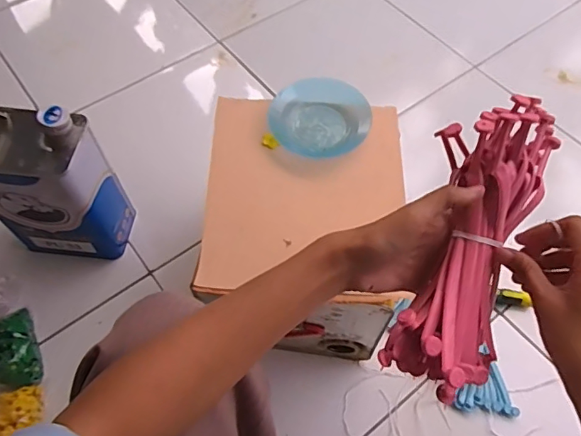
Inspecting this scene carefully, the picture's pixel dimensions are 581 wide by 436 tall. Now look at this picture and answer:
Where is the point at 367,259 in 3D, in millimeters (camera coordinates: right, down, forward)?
(55, 29, 347)

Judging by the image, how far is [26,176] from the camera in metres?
0.614

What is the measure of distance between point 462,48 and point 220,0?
57.0 cm

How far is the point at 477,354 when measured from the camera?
0.346 m

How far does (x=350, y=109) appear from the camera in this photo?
619 mm

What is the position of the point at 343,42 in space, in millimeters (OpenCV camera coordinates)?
(123, -406, 1121)

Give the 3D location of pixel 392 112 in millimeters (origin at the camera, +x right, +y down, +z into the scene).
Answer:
(132, -135, 623)

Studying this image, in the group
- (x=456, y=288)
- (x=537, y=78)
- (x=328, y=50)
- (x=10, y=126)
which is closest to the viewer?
(x=456, y=288)

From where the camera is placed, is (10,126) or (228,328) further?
(10,126)

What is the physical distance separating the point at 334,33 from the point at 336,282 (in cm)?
90.7

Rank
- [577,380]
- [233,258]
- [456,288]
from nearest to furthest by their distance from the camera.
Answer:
[577,380]
[456,288]
[233,258]

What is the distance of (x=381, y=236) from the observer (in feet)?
1.107

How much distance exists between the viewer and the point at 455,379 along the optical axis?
1.042ft

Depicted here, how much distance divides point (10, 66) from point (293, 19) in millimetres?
616

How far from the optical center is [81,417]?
297mm

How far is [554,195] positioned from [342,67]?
1.675 feet

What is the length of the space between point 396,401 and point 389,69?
72.9cm

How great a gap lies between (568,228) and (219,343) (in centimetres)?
24.8

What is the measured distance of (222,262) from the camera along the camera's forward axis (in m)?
0.547

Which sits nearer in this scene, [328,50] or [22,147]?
[22,147]

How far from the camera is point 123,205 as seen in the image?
30.82 inches

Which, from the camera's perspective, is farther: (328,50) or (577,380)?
(328,50)

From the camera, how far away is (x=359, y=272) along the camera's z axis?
1.168 ft
